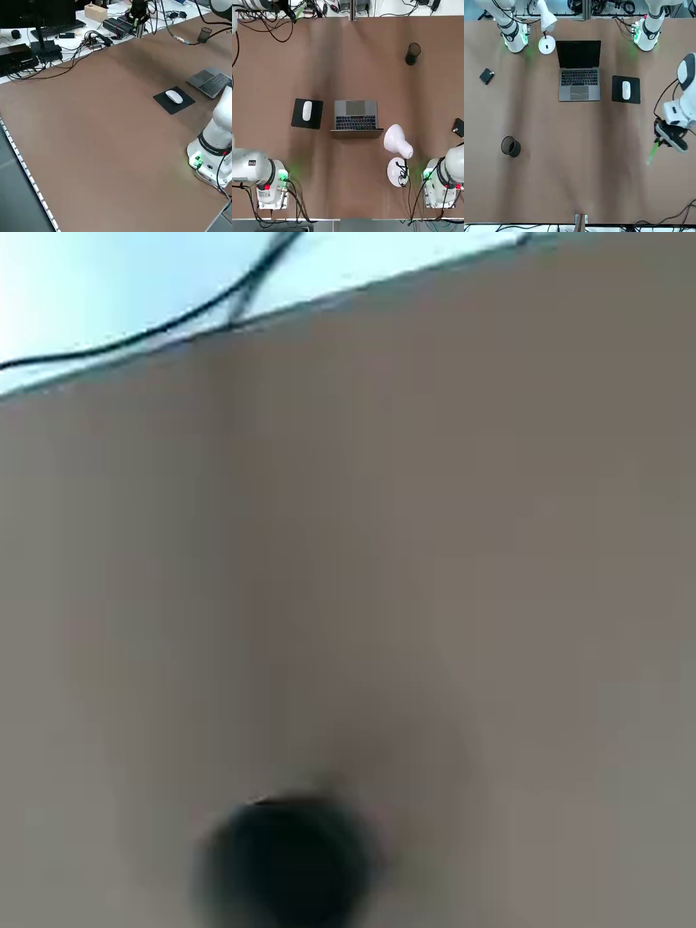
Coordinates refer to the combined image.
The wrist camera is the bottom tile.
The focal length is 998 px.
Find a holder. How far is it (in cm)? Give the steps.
Location: (283, 877)
Endpoints: (196, 880), (373, 880)
Size in the image = 373 - 196 = 177 px
Physical size ≈ 10.1 cm
Depth = focal length × physical size / size in the image = 998 × 10.1 / 177 = 56.9 cm
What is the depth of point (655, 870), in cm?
59.4
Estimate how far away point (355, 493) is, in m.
0.623
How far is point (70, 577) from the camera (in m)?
0.644
